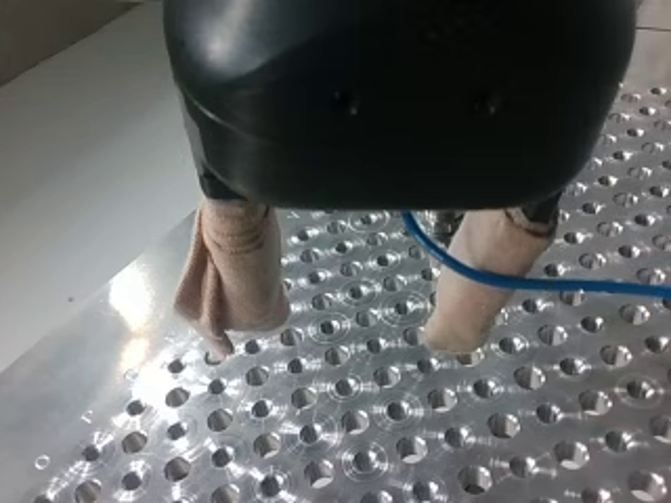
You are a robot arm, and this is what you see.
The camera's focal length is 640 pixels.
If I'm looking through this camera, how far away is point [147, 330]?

24.6 cm.

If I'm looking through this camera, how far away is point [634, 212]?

25.2 cm.

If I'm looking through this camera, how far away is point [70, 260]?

142.3 cm.

